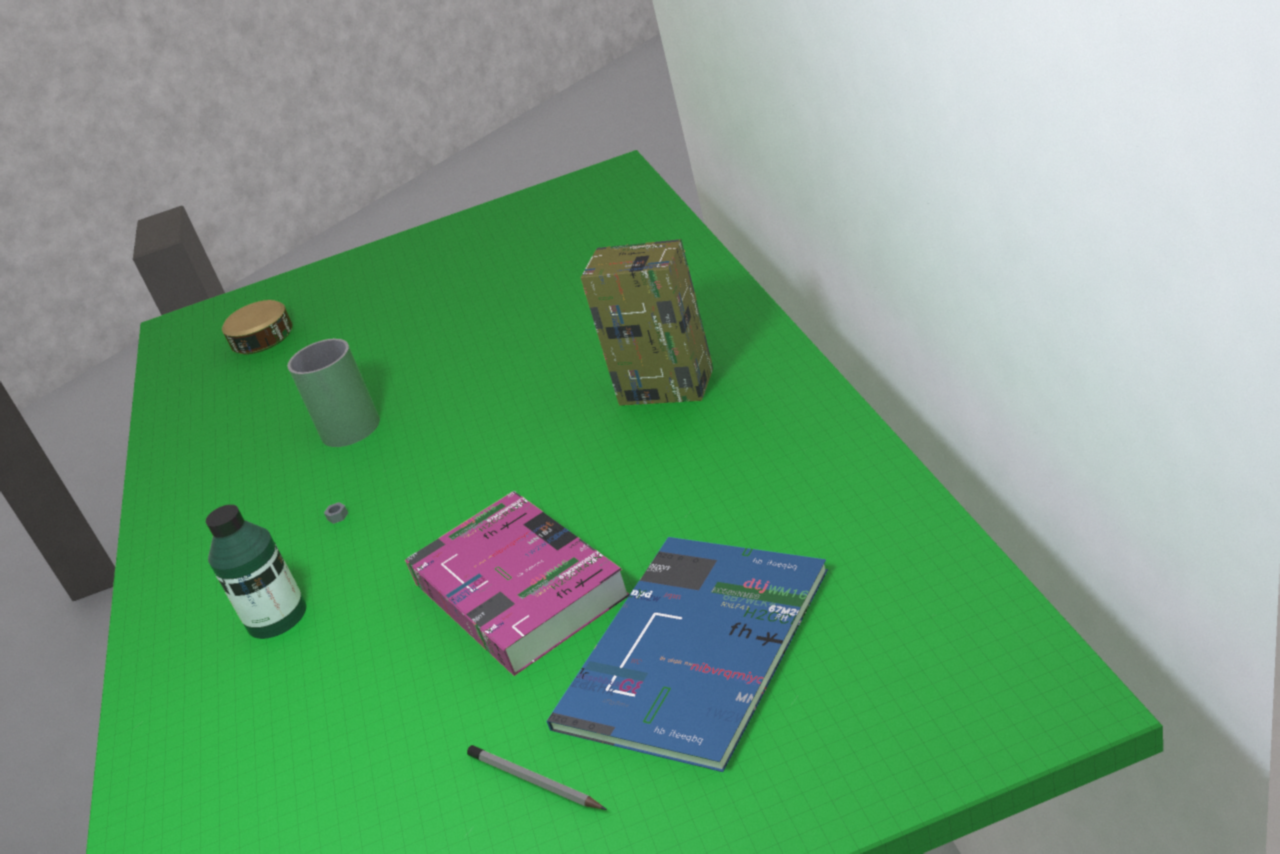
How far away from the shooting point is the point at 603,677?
101.1cm

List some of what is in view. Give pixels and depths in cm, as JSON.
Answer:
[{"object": "nut", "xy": [336, 513], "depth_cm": 129.5}, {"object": "box", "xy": [648, 322], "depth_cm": 127.8}]

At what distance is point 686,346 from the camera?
128.5 centimetres

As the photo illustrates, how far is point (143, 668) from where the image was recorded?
46.48 inches

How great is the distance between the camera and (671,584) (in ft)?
3.549

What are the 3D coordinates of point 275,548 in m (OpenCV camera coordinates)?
(-0.327, 0.109, 1.156)

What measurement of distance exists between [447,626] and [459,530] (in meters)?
0.099

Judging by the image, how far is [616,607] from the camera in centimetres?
109.3

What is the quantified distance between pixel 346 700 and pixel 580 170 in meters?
1.039

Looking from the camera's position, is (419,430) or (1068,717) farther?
(419,430)

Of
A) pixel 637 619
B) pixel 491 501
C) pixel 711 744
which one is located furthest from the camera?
pixel 491 501

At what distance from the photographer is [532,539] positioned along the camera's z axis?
114.7 cm

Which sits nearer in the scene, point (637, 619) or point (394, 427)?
point (637, 619)

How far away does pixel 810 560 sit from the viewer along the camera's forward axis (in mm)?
1065

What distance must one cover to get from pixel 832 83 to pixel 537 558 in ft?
1.786

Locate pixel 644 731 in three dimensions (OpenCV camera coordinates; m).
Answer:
(0.003, 0.226, 0.954)

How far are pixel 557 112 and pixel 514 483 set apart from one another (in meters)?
3.864

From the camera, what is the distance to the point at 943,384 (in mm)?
1259
